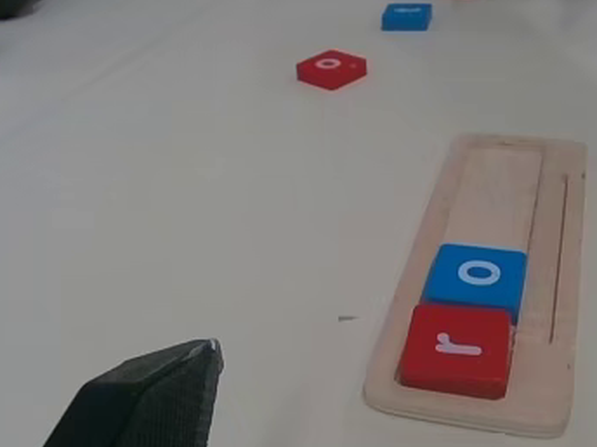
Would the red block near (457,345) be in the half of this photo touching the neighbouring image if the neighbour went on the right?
yes
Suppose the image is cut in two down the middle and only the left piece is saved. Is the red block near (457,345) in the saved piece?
no
